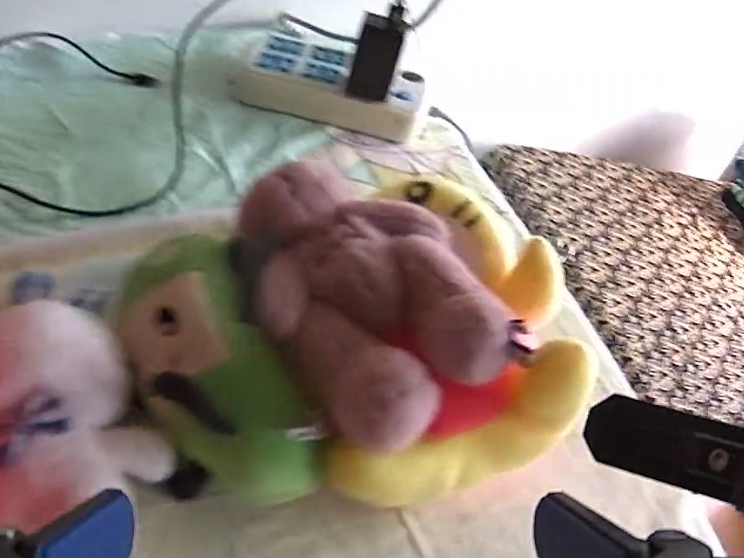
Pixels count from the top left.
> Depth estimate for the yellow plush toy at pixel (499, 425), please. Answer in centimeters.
26.7
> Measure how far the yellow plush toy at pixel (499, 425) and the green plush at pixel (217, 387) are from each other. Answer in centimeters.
12.3
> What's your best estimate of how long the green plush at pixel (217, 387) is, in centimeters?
12.5
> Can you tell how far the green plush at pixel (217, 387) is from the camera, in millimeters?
247
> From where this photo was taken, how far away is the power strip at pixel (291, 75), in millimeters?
479
